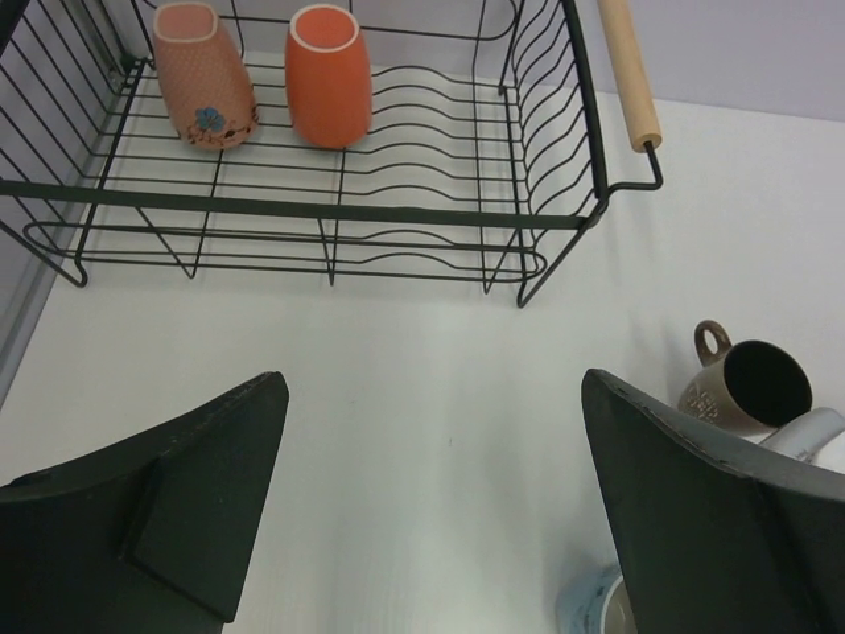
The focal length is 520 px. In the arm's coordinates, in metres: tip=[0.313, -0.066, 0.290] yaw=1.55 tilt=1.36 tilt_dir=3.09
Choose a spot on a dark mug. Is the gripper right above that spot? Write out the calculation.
Dark mug: at (753, 388)
Spot straight below the gripper: (396, 512)
Error right in the image ≈ 0.277 m
Error up in the image ≈ 0.090 m
Image right, in the arm's axes = (cos(yaw), sin(yaw)) = (cos(1.55), sin(1.55)) = (0.021, 1.000)
Image up, in the arm's axes = (-sin(yaw), cos(yaw)) = (-1.000, 0.021)
Move = error right × image right + error up × image up = 0.277 × (0.021, 1.000) + 0.090 × (-1.000, 0.021) = (-0.084, 0.279) m
Goal = tip + move = (0.313, -0.066) + (-0.084, 0.279) = (0.229, 0.213) m
Length of the move = √((-0.084)² + 0.279²) = 0.291 m
Lined up (within 0.02 m)? 0.291 ≥ 0.02, so no
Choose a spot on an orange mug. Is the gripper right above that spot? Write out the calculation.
Orange mug: at (326, 60)
Spot straight below the gripper: (396, 512)
Error right in the image ≈ -0.074 m
Error up in the image ≈ 0.334 m
Image right, in the arm's axes = (cos(yaw), sin(yaw)) = (cos(1.55), sin(1.55)) = (0.021, 1.000)
Image up, in the arm's axes = (-sin(yaw), cos(yaw)) = (-1.000, 0.021)
Move = error right × image right + error up × image up = -0.074 × (0.021, 1.000) + 0.334 × (-1.000, 0.021) = (-0.336, -0.067) m
Goal = tip + move = (0.313, -0.066) + (-0.336, -0.067) = (-0.023, -0.133) m
Length of the move = √((-0.336)² + (-0.067)²) = 0.343 m
Lined up (within 0.02 m)? 0.343 ≥ 0.02, so no
